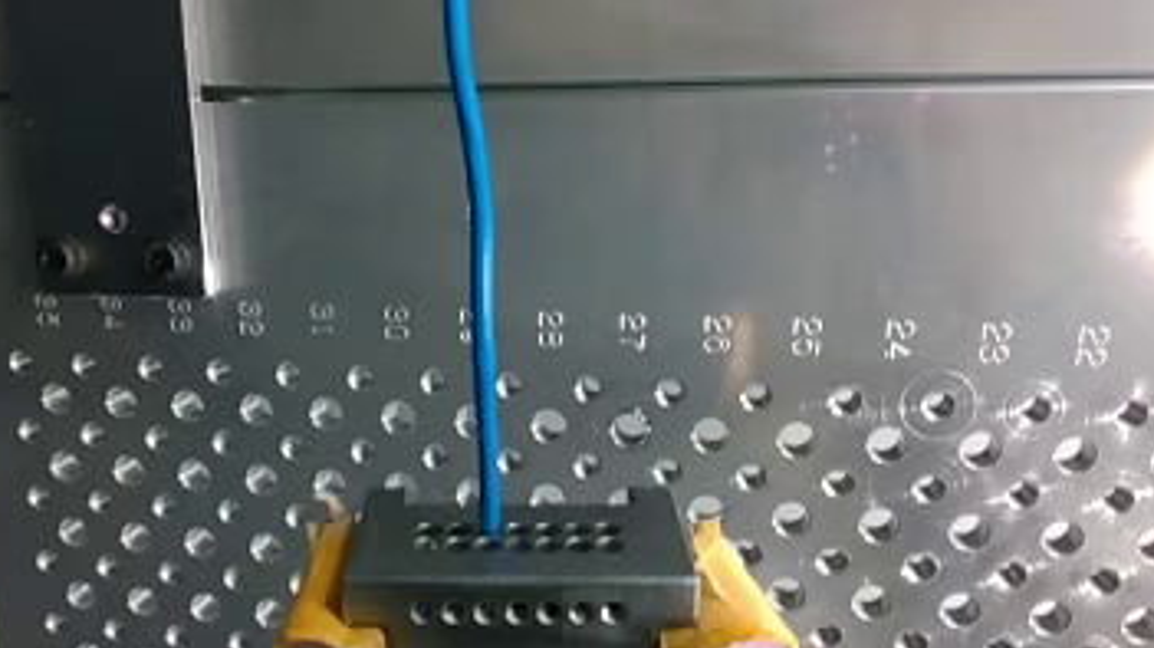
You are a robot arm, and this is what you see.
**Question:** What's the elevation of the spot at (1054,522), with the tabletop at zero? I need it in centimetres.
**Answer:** 0 centimetres

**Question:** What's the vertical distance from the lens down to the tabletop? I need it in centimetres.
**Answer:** 24 centimetres

